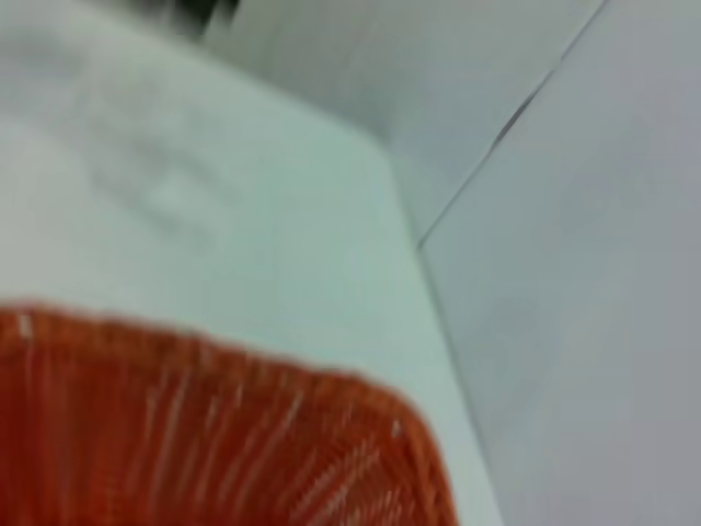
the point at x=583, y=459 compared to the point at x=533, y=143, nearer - the point at x=583, y=459
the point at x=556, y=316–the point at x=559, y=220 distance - 7 cm
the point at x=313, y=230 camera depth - 55 cm
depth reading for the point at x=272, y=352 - 43 cm
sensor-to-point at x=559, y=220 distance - 46 cm
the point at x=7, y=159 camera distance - 43 cm
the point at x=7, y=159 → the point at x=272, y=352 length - 21 cm
